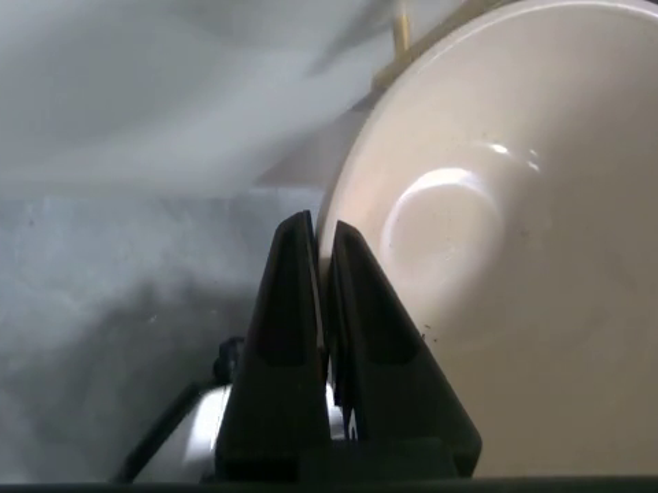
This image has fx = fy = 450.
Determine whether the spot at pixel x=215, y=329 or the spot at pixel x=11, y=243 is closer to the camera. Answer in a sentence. That's the spot at pixel x=11, y=243.
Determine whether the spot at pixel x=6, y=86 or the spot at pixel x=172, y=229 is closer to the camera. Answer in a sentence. That's the spot at pixel x=6, y=86.
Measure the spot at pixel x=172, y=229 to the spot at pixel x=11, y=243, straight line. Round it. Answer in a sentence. They're about 24 centimetres apart.
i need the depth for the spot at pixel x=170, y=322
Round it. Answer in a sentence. I'd say 73 centimetres.
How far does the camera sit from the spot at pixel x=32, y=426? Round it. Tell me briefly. About 62 centimetres.
